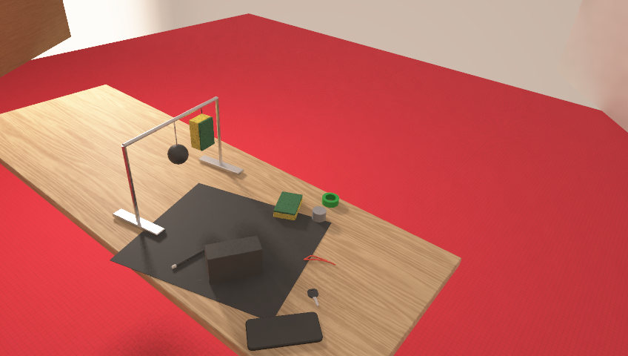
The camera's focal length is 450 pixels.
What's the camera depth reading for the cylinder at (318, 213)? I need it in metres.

1.23 m

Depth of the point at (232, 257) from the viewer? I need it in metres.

1.01 m

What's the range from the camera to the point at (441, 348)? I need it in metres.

2.04 m

